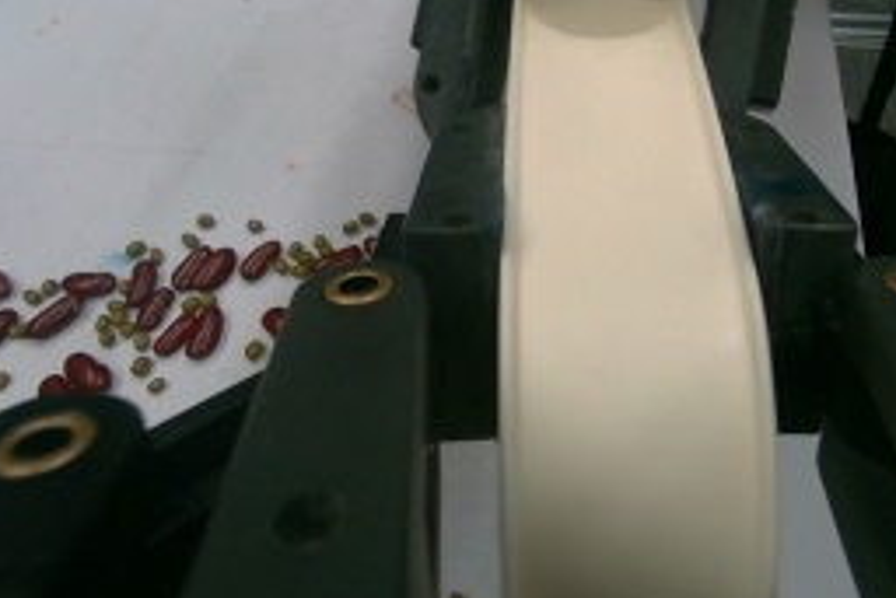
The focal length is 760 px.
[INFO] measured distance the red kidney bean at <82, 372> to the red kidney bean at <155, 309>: 1 inch
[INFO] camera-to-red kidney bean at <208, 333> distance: 8 inches
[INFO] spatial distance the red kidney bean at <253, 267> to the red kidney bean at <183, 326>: 1 inch
